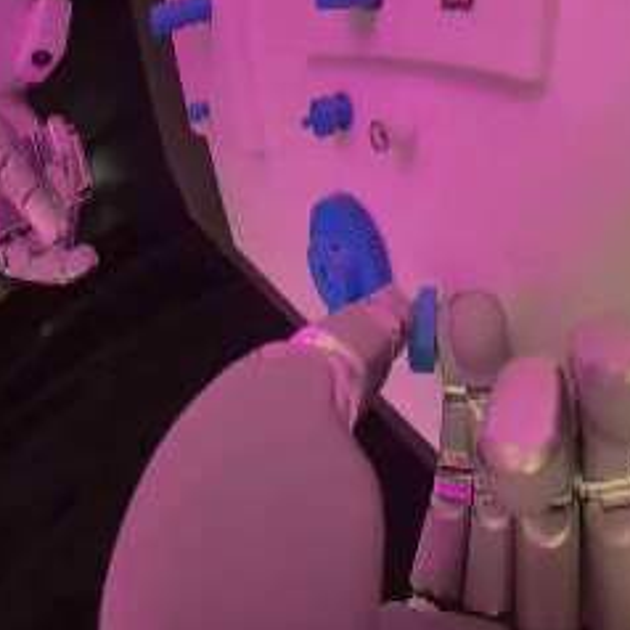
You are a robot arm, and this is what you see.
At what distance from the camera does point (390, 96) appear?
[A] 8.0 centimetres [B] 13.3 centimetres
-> B
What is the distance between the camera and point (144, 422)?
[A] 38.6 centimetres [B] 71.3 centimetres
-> B
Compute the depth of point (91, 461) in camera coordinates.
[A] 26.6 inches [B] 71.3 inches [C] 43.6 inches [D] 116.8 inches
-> A
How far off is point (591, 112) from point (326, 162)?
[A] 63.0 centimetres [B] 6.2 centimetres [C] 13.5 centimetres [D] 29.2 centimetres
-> C
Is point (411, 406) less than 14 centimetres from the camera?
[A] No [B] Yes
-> A
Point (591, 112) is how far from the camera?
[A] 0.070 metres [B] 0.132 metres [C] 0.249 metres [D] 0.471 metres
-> A
